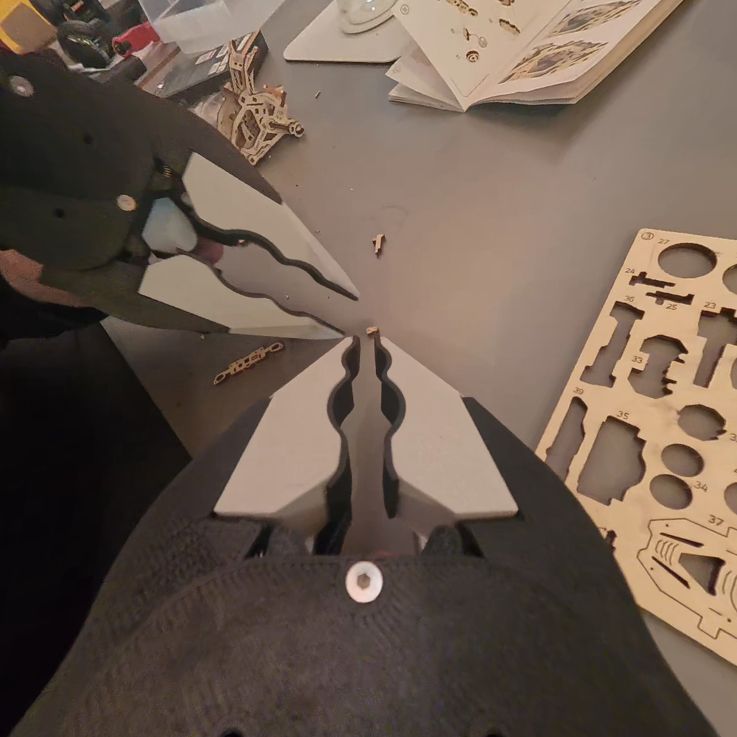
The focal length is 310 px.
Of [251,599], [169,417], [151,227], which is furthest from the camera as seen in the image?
[169,417]

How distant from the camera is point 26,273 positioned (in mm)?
162

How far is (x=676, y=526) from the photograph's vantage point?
0.113 metres

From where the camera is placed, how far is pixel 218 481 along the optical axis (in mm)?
69

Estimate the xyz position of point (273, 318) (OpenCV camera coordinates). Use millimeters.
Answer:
(-51, -26, 164)

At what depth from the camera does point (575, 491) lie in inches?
5.00

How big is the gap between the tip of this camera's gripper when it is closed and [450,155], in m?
0.182

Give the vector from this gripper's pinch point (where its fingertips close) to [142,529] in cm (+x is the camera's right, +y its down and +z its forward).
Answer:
(-4.5, 4.6, -9.2)

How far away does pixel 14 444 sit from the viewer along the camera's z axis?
227 mm

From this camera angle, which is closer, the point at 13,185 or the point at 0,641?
the point at 13,185

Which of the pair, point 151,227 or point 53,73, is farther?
point 151,227

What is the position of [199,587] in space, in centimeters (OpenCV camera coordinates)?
(-2.7, 3.4, 4.9)

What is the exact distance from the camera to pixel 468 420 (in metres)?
0.087

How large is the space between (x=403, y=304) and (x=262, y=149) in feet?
0.833

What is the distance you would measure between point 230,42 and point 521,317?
1.201 feet

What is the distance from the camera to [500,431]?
84mm

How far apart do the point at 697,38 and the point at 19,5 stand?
1877mm

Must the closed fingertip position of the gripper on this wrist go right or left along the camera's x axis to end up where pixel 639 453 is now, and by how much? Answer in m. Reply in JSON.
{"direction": "right", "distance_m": 0.111}

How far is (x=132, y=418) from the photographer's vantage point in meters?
0.237

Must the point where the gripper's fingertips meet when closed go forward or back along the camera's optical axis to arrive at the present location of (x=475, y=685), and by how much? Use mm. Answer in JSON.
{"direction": "back", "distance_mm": 113}

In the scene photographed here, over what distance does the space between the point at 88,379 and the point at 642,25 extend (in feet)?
1.606

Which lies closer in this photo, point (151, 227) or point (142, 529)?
point (142, 529)

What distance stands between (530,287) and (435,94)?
0.208m

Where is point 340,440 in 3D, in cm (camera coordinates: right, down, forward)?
(-0.7, 1.9, 8.0)

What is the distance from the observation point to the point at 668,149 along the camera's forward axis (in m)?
0.178

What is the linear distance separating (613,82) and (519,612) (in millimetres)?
320

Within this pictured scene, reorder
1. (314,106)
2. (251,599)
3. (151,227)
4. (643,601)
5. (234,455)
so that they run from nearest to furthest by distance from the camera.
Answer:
1. (251,599)
2. (234,455)
3. (643,601)
4. (151,227)
5. (314,106)
